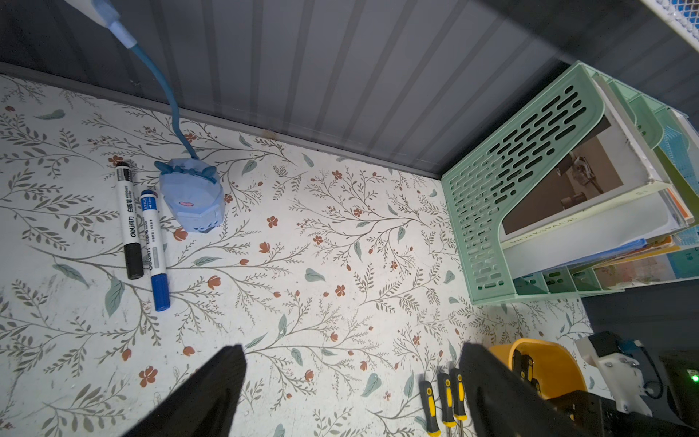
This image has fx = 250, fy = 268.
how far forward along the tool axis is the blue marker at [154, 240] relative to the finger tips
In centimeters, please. 19
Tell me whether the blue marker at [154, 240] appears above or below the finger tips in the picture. above
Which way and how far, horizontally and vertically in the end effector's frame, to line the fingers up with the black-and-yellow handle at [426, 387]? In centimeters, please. right: 11 and down: 27
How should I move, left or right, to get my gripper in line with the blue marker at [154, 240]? left
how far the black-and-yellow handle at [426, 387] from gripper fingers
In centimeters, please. 32
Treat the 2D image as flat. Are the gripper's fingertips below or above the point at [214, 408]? above
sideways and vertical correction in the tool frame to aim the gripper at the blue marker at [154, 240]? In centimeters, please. left: 23 and down: 6
